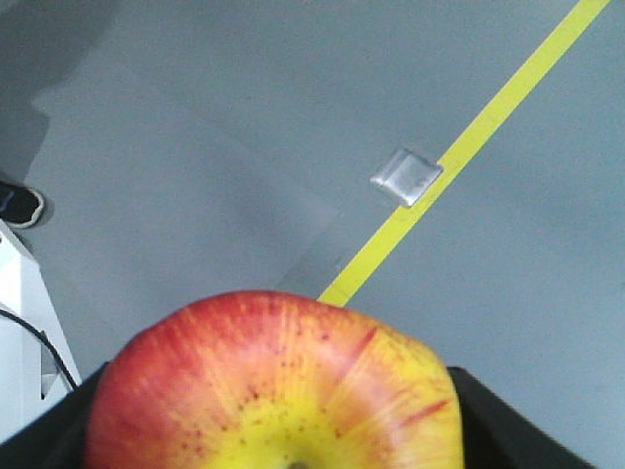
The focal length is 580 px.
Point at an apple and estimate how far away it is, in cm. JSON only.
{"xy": [269, 426], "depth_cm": 9.2}
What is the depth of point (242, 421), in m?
0.091
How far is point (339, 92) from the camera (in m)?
1.433
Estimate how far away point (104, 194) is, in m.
1.526
